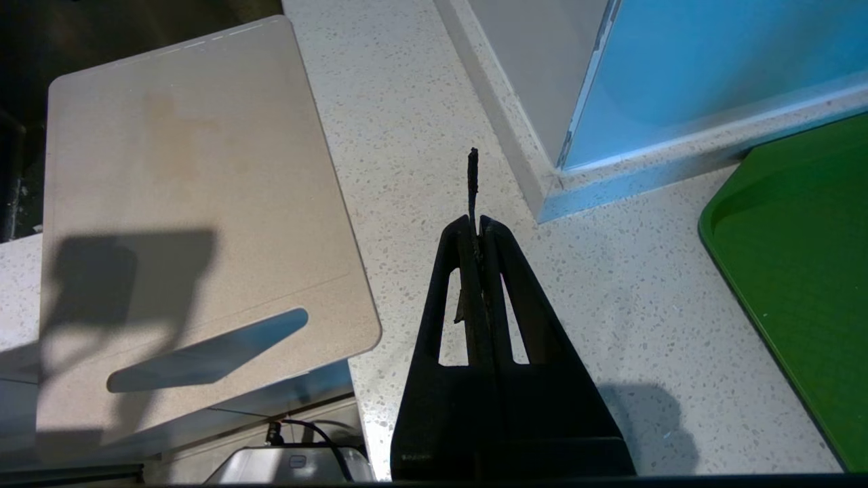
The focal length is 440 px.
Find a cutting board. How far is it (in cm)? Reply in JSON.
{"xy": [190, 224], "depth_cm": 38.3}
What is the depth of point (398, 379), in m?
0.321
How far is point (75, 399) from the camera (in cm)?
32.6
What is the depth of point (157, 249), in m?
0.374
